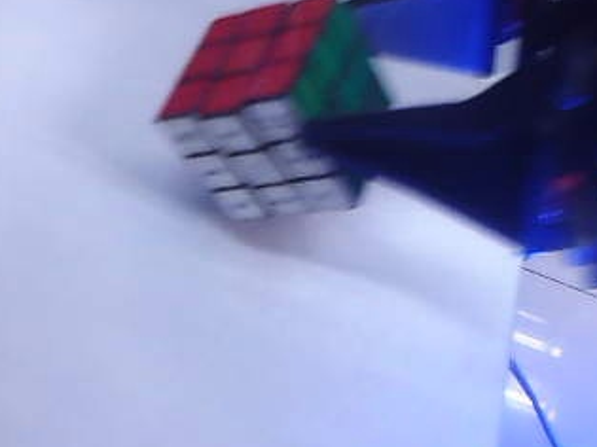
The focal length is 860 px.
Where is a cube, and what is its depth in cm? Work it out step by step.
Position in the image: (285, 65)
Edge pixels: (165, 132), (384, 93)
Apparent span = √((384 - 165)² + (132 - 93)²) = 222 px
True span ≈ 8.2 cm
Distance = focal length · true span / apparent span = 860 · 8.2 / 222 = 31.8 cm
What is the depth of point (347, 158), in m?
0.295
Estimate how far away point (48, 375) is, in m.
0.311
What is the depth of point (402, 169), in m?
0.290
